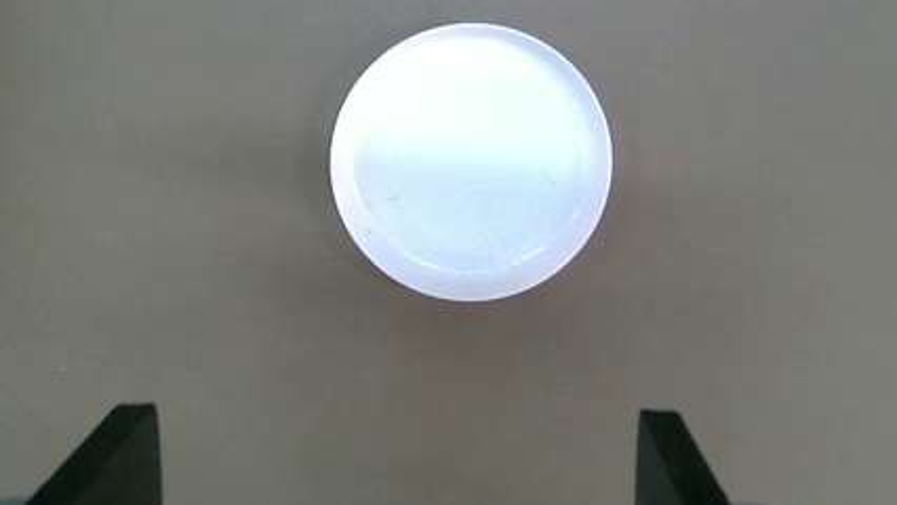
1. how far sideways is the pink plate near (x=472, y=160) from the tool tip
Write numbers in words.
one inch to the right
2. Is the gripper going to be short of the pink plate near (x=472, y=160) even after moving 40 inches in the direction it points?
no
